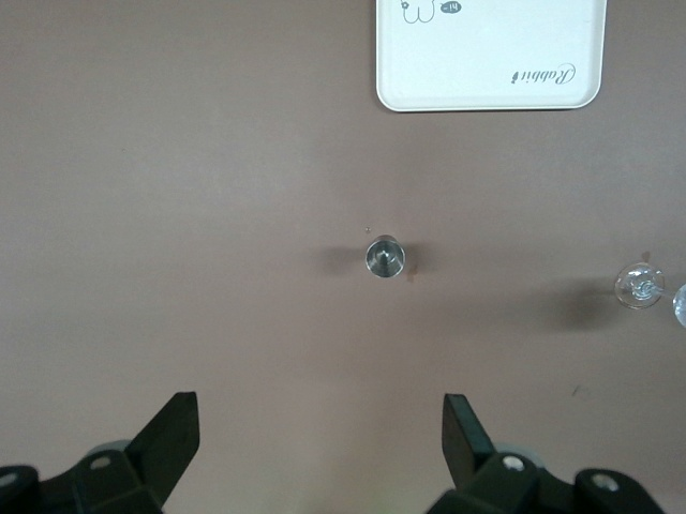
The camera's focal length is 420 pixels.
What's the range from the camera to the point at (x=561, y=375), in cm? Reply in plain English. About 63.5 centimeters from the camera.
How far does the camera sit from the point at (x=273, y=63), in cm? Reply in plain English. Depth: 59.4 centimeters.
Is the point at (x=81, y=267) less than 80 centimeters from the camera? Return a boolean. true
What is the distance between the point at (x=273, y=63) and the point at (x=35, y=246), measured point to point, in cm? Reply in plain English. I get 46.7 centimeters.
Camera-to-point at (x=475, y=117) range, in cm? Reply in plain English. Estimated at 59.0 centimeters.
How far away from the viewer does the point at (x=326, y=277) sit, in cm? Reply in plain English. Estimated at 63.2 centimeters.
Taking depth into account, what's the distance between the point at (x=561, y=375) and the point at (x=368, y=351), in cm? Reply in plain English. 29.9 centimeters or so.
What distance separates the point at (x=368, y=351) from the camera, in cm? Reply in plain English. The depth is 64.4 centimeters.
